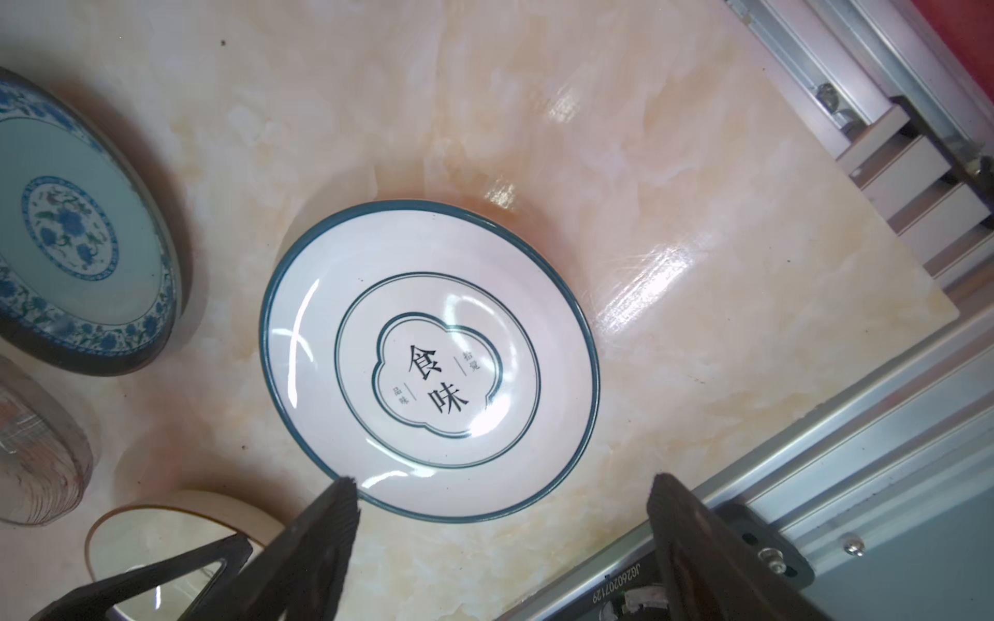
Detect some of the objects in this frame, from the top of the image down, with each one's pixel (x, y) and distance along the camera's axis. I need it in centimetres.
1. white plate: [424, 354], 19.3 cm
2. white bowl: [128, 537], 25.5 cm

